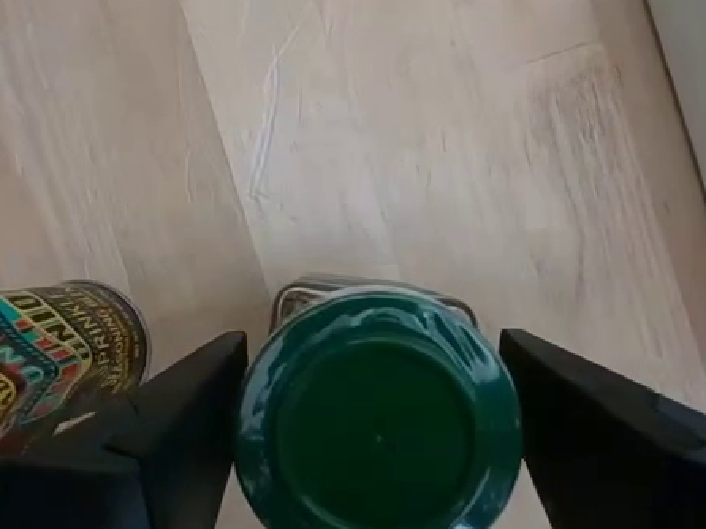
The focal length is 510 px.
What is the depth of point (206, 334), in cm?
18.4
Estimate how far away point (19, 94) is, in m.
0.186
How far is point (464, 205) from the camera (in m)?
0.183
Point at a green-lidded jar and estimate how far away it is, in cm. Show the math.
Pixel: (377, 452)
Opposite edges: (241, 413), (518, 416)
Size in pixels = sqrt((518 - 241)**2 + (416 - 413)**2) = 277 px
Physical size ~ 4.1 cm
Distance from the camera = focal length * physical size / size in pixels = 510 * 4.1 / 277 = 7.5 cm
